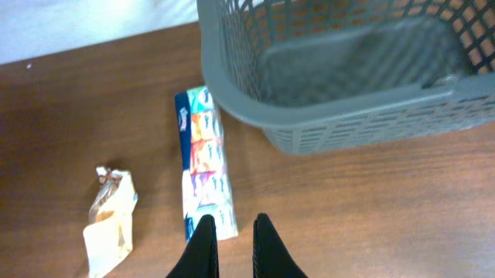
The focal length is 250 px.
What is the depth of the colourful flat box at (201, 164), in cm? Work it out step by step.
Physical size ~ 7.3 cm
Opposite edges: (183, 167), (226, 160)
Size in pixels = sqrt((226 - 183)**2 + (167 - 160)**2) = 44 px
Depth = focal length * physical size / size in pixels = 250 * 7.3 / 44 = 41.5 cm
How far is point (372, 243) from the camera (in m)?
0.39
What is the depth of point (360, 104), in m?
0.18
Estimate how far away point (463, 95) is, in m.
0.18
